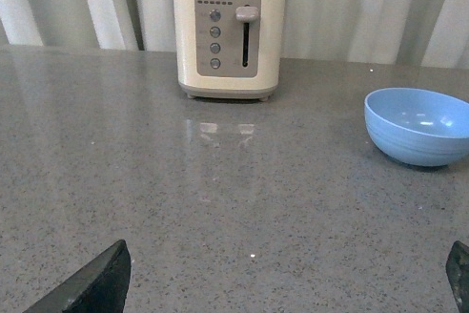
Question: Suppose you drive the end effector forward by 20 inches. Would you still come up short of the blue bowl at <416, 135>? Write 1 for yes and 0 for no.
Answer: 0

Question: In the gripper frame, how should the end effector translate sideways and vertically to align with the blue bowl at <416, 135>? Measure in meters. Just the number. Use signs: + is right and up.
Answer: (0.155, -0.083)

